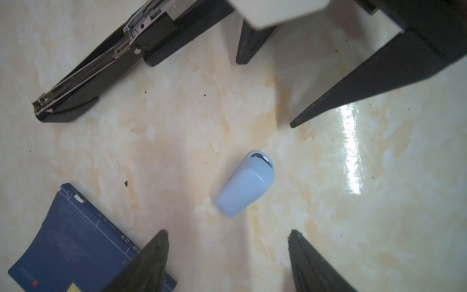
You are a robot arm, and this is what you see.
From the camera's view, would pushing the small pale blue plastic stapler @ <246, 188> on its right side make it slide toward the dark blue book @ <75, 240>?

yes

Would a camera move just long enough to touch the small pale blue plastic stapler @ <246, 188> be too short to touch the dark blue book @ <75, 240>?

yes

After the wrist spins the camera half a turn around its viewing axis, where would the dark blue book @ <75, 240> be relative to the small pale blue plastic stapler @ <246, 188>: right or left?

right

